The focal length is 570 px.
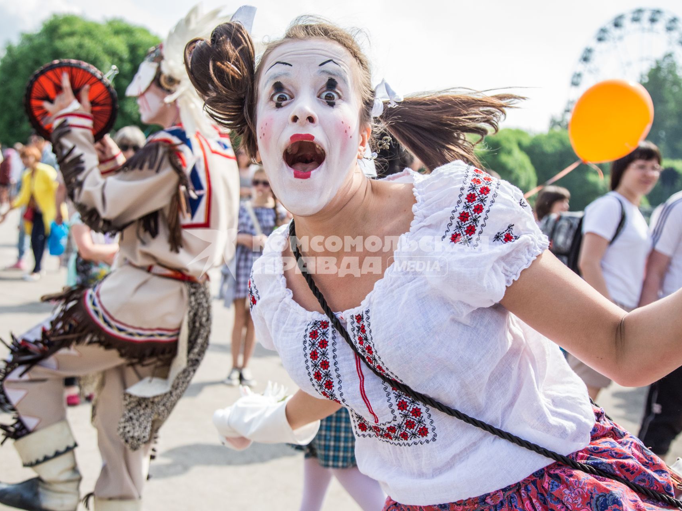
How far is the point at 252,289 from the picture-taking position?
1.67 meters

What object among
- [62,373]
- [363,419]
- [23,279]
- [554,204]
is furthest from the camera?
[23,279]

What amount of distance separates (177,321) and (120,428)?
1.66 feet

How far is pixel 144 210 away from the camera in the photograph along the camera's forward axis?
2.43 metres

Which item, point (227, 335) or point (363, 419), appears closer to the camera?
point (363, 419)

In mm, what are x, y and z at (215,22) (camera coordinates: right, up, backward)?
(-585, 1088, -2664)

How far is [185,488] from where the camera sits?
299 centimetres

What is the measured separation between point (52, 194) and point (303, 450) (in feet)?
19.0

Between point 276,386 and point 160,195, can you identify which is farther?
point 160,195

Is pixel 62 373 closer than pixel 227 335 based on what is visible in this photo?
Yes

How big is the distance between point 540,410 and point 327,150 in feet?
2.55

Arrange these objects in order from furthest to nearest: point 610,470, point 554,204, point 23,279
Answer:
point 23,279 > point 554,204 > point 610,470

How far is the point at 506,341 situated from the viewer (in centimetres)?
128

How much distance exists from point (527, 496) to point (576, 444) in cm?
16

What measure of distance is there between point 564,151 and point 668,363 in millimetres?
29920

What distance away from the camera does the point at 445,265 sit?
1.18 metres

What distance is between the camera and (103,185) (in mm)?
2404

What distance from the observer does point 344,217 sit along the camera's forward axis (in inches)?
58.2

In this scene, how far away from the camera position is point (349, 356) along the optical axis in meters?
1.35

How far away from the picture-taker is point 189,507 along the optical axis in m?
2.81

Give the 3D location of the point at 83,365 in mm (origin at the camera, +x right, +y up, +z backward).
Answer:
(-1109, -475, -2446)

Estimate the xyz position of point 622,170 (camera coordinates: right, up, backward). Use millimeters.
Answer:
(1751, 529, -3575)

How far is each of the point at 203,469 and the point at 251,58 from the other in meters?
2.41
